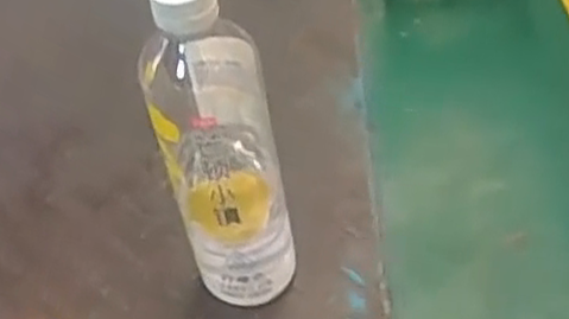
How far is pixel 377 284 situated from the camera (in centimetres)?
54.8

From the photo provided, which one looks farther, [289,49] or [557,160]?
[557,160]

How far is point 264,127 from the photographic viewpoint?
1.714 ft

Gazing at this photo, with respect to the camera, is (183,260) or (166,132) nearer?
(166,132)

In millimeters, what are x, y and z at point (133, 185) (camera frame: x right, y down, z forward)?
(-106, 19, 638)

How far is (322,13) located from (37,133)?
53.6 cm

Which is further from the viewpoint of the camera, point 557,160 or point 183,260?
point 557,160

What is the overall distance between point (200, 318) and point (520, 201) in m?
1.036

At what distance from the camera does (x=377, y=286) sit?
54.6 centimetres

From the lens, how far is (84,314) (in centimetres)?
57.0

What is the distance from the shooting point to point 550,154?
1.553 meters

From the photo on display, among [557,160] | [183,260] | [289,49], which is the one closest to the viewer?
[183,260]

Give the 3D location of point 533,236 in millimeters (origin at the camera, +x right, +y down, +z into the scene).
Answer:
(411, 127, 1425)

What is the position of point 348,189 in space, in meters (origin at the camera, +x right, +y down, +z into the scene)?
(0.045, 0.021, 0.620)

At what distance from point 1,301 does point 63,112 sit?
16.7cm

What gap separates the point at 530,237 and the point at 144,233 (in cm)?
95.8

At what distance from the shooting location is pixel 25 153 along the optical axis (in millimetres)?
672

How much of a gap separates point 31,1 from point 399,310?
720mm

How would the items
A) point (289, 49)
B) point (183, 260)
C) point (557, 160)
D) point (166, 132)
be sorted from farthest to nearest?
point (557, 160) → point (289, 49) → point (183, 260) → point (166, 132)

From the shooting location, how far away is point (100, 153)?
659mm

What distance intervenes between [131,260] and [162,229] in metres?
0.029

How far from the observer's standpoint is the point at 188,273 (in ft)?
1.876

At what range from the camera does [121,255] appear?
600 millimetres
